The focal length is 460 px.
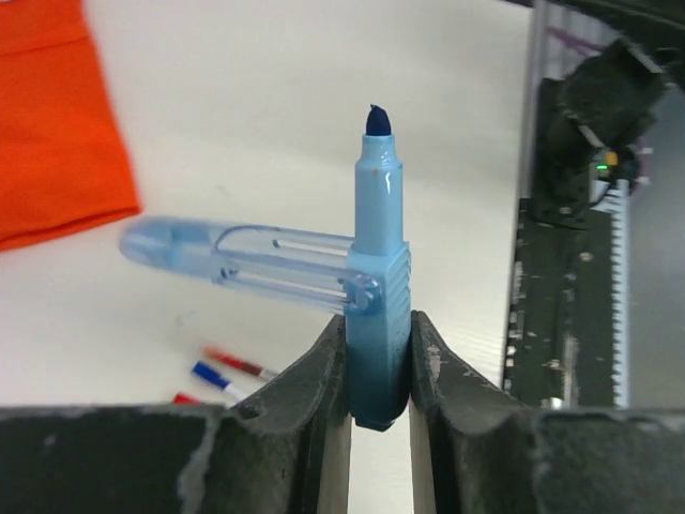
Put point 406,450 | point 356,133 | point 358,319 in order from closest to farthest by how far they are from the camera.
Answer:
point 358,319 < point 406,450 < point 356,133

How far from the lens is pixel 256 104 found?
516 millimetres

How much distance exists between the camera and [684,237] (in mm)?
498

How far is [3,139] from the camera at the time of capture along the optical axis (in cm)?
46.1

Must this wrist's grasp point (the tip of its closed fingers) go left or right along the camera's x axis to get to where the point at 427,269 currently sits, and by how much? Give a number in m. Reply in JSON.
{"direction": "right", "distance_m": 0.075}

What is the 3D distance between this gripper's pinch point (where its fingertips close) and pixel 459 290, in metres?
0.331

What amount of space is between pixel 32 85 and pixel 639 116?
58.1 cm

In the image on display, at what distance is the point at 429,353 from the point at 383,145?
1.82 inches

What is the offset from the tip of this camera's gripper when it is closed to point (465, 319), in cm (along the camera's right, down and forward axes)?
(11.0, 4.3, 30.3)

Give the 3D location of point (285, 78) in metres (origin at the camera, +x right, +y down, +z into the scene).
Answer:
(-0.063, -0.201, 0.531)

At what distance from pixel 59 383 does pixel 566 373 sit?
1.504 feet

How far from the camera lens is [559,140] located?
0.481 m

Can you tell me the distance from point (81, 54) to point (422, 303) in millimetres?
434

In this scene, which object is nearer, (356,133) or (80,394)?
(80,394)

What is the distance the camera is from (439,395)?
80 mm

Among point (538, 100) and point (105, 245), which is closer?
point (105, 245)

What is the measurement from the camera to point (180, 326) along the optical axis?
1.417 feet

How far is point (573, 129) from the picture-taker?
45.8cm

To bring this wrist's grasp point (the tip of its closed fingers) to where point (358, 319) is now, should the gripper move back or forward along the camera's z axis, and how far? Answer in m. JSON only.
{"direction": "back", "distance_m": 0.041}

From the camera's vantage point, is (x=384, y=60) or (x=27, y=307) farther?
(x=384, y=60)

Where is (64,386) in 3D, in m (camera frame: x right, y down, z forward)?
(-0.232, 0.108, 0.409)

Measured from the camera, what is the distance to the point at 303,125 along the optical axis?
0.512 meters

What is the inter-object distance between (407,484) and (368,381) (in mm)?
336

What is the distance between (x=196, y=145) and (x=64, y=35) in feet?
0.574

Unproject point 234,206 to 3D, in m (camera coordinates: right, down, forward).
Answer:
(-0.106, -0.051, 0.474)

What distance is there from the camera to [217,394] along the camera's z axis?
1.356 feet

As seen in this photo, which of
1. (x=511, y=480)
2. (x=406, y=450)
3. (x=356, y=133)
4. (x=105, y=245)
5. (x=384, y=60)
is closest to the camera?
(x=511, y=480)
